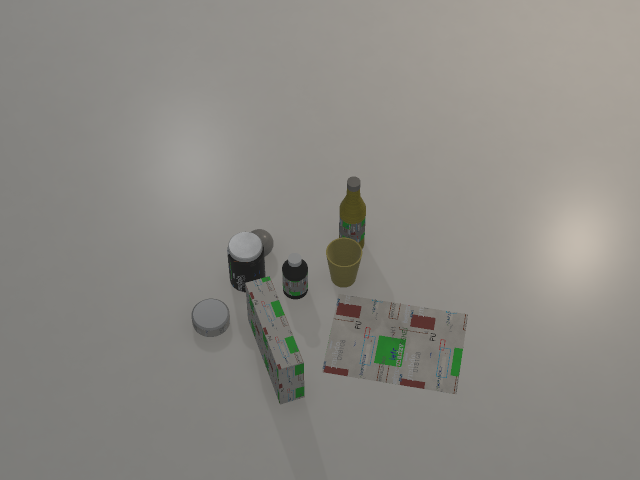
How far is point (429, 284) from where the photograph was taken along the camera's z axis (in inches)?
118.35

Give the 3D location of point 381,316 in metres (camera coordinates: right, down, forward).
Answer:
(0.139, 0.173, 2.954)

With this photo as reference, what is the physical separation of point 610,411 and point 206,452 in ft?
2.848

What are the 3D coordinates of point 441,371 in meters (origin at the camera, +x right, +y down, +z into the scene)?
(0.266, 0.288, 2.869)

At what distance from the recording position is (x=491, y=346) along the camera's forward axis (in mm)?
2908

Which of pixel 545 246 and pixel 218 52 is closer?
pixel 545 246

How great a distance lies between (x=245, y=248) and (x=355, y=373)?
36.7 cm

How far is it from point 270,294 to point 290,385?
200mm

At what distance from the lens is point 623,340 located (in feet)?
9.573

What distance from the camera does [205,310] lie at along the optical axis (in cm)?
292.1

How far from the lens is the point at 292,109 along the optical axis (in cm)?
332.3

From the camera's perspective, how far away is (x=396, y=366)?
2.876 meters

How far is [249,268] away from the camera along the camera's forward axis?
9.545 ft

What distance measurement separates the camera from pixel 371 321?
294.6 centimetres

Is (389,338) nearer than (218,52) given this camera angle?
Yes

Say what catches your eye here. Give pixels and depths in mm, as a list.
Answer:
- cup [343, 261]: 3015 mm

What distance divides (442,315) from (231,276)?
485 millimetres
